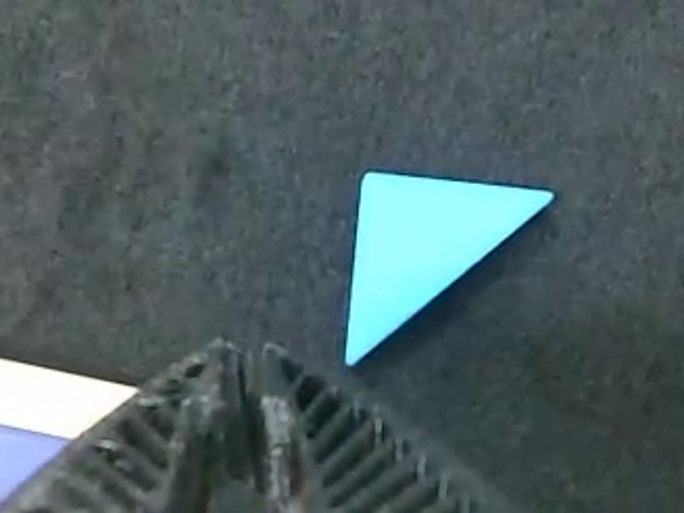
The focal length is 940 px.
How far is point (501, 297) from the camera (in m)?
0.17
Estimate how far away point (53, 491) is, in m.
0.10
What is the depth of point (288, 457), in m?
0.12
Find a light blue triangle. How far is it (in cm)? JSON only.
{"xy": [426, 253], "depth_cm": 16.5}
